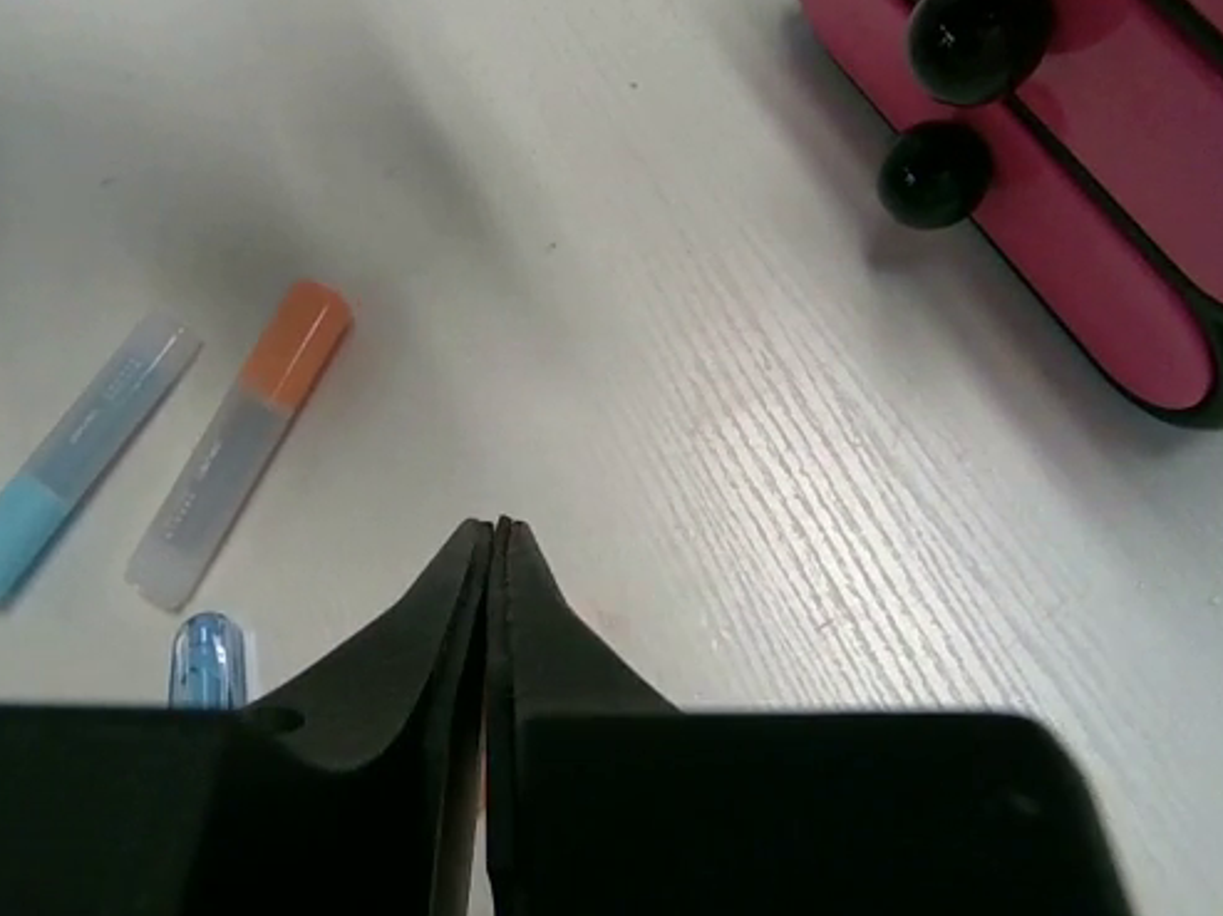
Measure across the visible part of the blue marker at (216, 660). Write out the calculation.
Real size ≈ 2.4 cm
Edge pixels: (172, 660), (244, 660)
Size in pixels = 244 − 172 = 72 px
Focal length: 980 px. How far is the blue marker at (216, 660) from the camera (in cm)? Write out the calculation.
Depth = focal length × real size / size in pixels = 980 × 2.4 / 72 = 32.7 cm
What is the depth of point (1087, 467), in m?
0.275
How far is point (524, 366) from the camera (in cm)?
32.3
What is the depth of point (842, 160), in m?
0.319
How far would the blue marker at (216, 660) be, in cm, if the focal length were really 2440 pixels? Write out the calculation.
Depth = focal length × real size / size in pixels = 2440 × 2.4 / 72 = 81.3 cm
